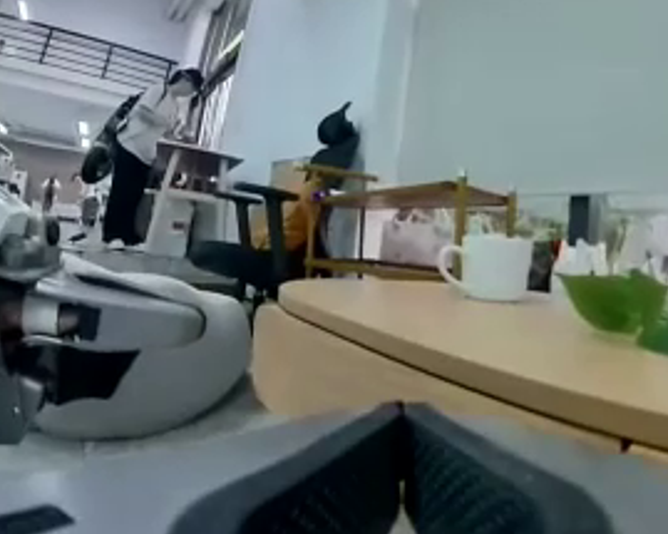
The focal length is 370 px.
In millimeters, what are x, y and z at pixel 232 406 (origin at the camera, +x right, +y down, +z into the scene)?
(-310, 417, 1124)

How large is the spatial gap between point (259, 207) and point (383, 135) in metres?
1.26

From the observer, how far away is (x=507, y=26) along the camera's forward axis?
1.31 meters

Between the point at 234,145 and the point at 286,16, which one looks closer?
the point at 286,16

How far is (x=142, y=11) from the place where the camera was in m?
6.77

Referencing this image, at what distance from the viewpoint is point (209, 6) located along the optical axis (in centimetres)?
656.3

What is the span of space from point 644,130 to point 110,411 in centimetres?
167.3

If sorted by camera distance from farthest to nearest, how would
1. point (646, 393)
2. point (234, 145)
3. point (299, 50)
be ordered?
point (234, 145)
point (299, 50)
point (646, 393)

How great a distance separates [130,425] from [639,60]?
1.84 metres

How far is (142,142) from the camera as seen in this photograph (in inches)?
103.91

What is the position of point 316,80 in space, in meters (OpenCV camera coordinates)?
(-0.141, -1.168, 2.212)

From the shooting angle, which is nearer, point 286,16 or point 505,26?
point 505,26

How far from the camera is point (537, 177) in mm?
1224

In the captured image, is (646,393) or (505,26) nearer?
(646,393)

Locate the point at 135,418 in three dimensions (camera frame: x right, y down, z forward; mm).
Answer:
(-469, 356, 842)

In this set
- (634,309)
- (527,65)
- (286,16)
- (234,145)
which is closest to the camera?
(634,309)

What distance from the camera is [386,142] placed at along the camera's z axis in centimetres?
178.9

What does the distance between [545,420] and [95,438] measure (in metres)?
1.06

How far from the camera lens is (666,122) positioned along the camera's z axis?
829 mm

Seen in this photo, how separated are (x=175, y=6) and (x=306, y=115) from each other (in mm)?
7266

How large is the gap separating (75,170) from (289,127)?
6704 millimetres

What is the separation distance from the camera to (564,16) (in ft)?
3.59

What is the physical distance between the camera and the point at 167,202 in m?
2.59
